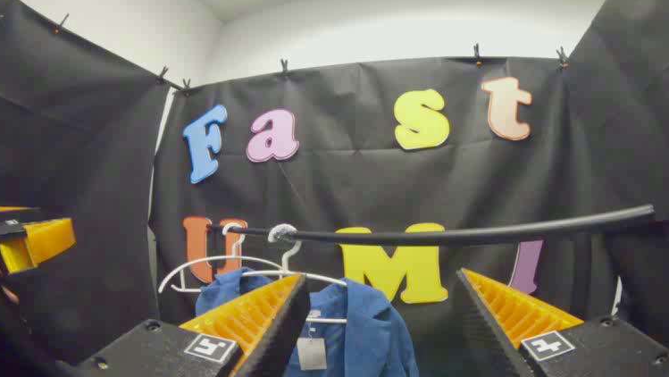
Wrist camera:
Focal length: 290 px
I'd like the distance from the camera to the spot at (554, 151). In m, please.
About 0.780 m from the camera.
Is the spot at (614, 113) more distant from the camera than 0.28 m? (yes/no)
Yes.
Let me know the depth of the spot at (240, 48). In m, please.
It's roughly 1.952 m from the lens.
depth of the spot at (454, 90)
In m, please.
Depth: 0.939 m.
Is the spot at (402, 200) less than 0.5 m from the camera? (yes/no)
No.
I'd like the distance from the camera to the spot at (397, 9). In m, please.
Roughly 1.588 m.
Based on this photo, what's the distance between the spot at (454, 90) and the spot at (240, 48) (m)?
1.793 m
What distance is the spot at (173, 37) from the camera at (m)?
That's 1.725 m.
